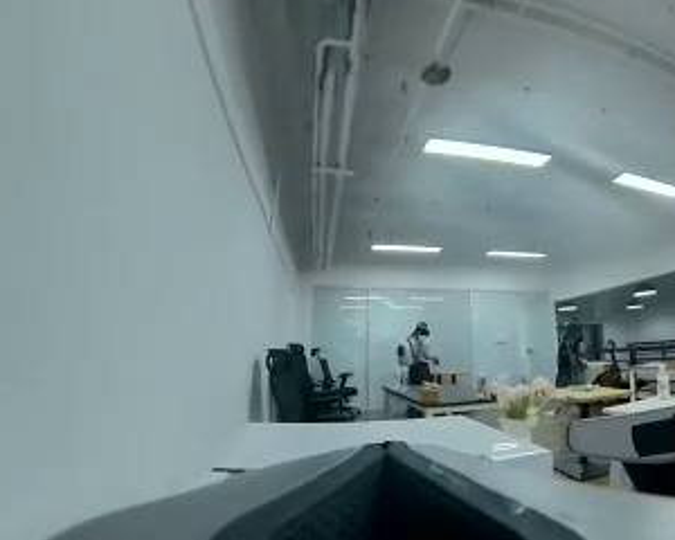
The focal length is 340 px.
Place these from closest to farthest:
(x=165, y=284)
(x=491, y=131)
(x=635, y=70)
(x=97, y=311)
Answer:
(x=97, y=311), (x=165, y=284), (x=635, y=70), (x=491, y=131)

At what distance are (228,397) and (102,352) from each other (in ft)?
3.53

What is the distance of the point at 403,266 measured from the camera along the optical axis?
5613 millimetres

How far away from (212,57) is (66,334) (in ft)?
3.49

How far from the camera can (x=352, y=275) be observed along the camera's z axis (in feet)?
18.61

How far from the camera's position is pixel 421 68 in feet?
9.07

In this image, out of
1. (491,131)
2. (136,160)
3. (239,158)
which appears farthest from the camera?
(491,131)

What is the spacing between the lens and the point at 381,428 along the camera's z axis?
1.935 ft

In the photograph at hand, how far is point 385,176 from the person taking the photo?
460.5 centimetres

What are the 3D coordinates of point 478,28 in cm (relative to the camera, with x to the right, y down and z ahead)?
(108.1, -197.1, 226.5)

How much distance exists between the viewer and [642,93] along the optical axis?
2.48 metres

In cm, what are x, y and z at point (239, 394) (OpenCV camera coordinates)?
(-56.6, 70.6, 184.5)

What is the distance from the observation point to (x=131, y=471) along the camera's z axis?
676 mm

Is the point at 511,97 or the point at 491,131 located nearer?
the point at 511,97

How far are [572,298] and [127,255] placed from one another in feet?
20.23

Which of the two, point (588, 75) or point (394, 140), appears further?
point (394, 140)

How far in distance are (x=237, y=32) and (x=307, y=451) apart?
1762 millimetres

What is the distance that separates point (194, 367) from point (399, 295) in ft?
15.08

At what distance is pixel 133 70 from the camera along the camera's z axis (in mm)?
660

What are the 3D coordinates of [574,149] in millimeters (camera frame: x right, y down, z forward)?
(2856, -1514, 3442)

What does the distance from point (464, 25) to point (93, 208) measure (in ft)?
9.42

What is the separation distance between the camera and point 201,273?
1248 mm

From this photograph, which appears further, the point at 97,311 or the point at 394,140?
the point at 394,140
